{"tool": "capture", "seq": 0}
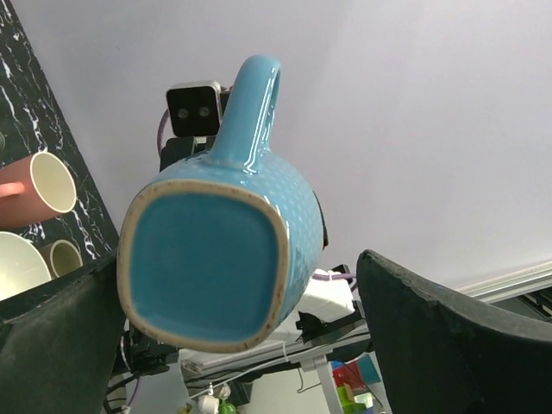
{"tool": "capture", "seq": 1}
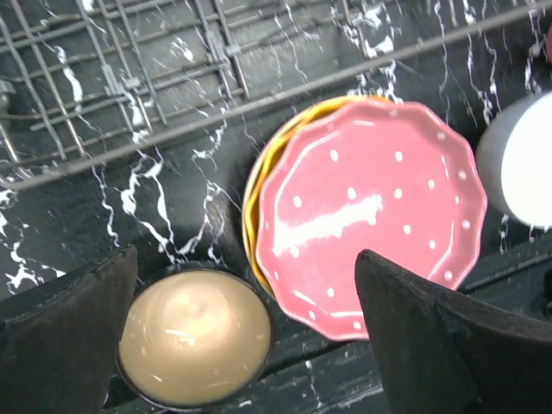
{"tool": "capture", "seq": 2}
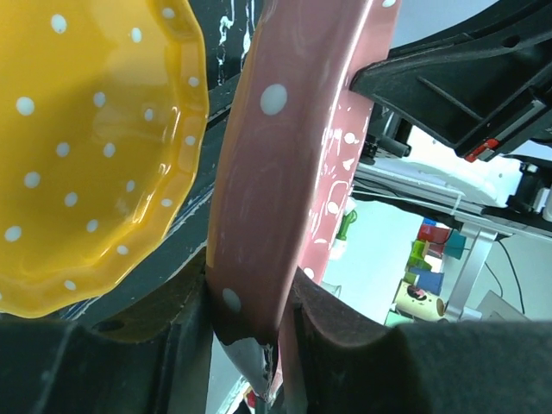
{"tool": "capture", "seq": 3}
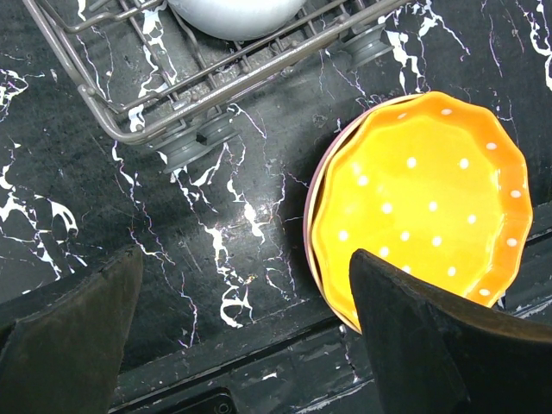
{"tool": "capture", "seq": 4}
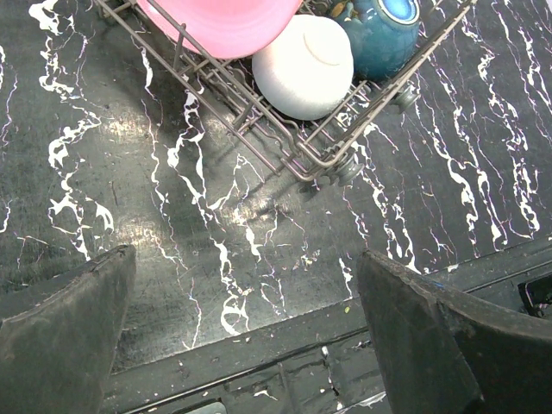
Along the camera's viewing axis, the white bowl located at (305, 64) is 37.7 cm out.
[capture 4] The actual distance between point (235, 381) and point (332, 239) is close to 17.8 cm.
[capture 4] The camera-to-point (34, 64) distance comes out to 34.4 cm.
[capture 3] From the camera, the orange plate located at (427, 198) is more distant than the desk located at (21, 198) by 5.0 cm.
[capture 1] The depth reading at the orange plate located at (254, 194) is 28.2 cm.
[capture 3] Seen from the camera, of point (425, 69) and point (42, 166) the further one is point (425, 69).
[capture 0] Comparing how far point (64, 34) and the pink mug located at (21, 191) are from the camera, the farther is point (64, 34).
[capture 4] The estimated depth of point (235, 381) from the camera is 34.2 cm.
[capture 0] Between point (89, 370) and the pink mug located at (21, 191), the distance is 39.6 cm.
